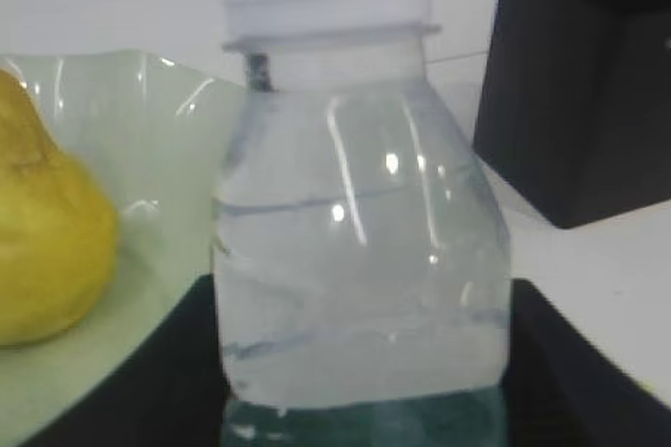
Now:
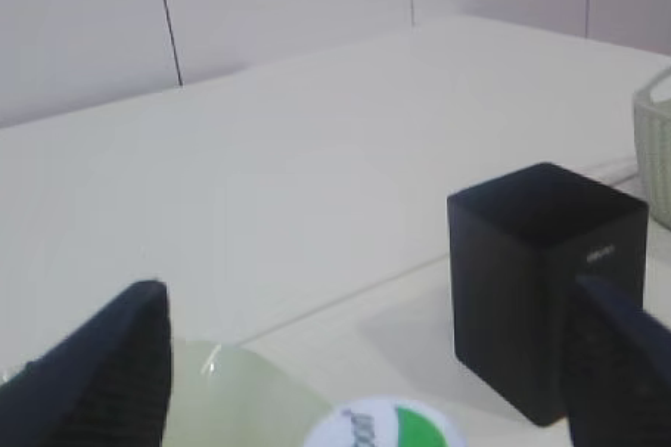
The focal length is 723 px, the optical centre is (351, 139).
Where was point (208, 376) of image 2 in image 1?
[194, 107]
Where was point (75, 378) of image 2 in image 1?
on the gripper
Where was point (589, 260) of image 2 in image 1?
[668, 46]
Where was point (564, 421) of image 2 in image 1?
[583, 227]
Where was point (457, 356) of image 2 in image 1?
[474, 148]
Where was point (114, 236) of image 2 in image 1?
out of view
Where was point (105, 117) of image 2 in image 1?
out of view
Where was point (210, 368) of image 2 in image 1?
[197, 98]
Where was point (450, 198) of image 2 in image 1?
out of view
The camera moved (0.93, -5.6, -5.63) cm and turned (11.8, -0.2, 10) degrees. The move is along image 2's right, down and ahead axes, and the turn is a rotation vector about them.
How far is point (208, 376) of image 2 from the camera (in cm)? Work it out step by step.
In image 1: (194, 107)
Lens distortion: small
Without the rotation = (194, 107) rotated by (-11.8, 0.2, -10) degrees = (204, 284)
Disparity in y = 284 - 376 = -92 px
Pixels from centre = 284 - 139 = 145 px
Depth = (focal length × move down - pixels from centre × move ahead) / disparity = (723 × (-5.6) - 145 × (-5.63)) / (-92) = (-4048.8 - (-816.35)) / (-92) = -3232.45 / (-92) = 35.1 cm
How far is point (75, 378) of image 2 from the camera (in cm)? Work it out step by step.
In image 1: it moves with the camera, so can't triangulate
Depth by eye ≈ 8.7 cm
